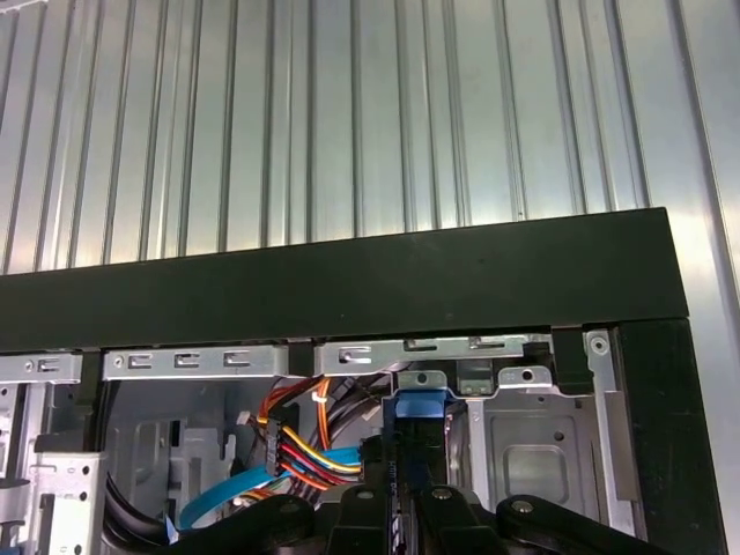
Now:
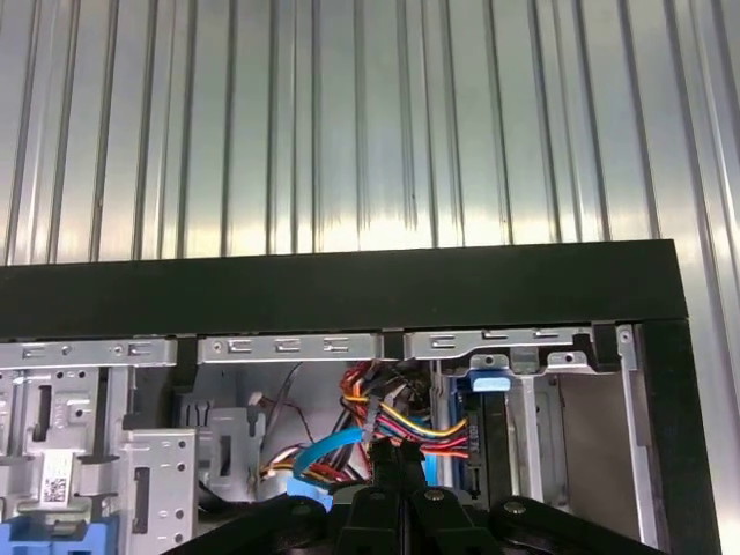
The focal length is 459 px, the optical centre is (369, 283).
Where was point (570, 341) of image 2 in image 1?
[520, 353]
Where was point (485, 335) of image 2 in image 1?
[408, 346]
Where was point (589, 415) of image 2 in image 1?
hidden
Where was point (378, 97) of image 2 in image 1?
[375, 91]
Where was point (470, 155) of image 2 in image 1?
[476, 143]
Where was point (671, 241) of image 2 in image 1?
[664, 210]
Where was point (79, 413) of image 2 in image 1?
out of view
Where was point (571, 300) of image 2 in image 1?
[518, 297]
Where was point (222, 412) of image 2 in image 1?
[193, 432]
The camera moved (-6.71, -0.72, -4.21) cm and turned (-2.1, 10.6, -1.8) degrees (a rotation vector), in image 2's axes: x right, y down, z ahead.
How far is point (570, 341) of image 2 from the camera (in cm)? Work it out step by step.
In image 1: (520, 353)
Lens distortion: small
Corrected for the turn = (520, 353) rotated by (2.1, -10.6, 1.8) degrees = (428, 337)
Disparity in x = 428 − 570 = -142 px
Pixels from centre = 428 − 369 = 59 px
Depth = (focal length × move right − pixels from centre × move ahead) ÷ disparity = (459 × (-6.71) − 59 × (-4.21)) ÷ (-142) = (-3079.89 − (-248.39)) ÷ (-142) = -2831.5 ÷ (-142) = 19.9 cm
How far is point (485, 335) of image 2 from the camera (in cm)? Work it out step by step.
In image 1: (408, 346)
Lens distortion: small
Corrected for the turn = (408, 346) rotated by (2.1, -10.6, 1.8) degrees = (321, 329)
Disparity in x = 321 − 485 = -164 px
Pixels from centre = 321 − 369 = -48 px
Depth = (focal length × move right − pixels from centre × move ahead) ÷ disparity = (459 × (-6.71) − (-48) × (-4.21)) ÷ (-164) = (-3079.89 − 202.08) ÷ (-164) = -3281.97 ÷ (-164) = 20.0 cm
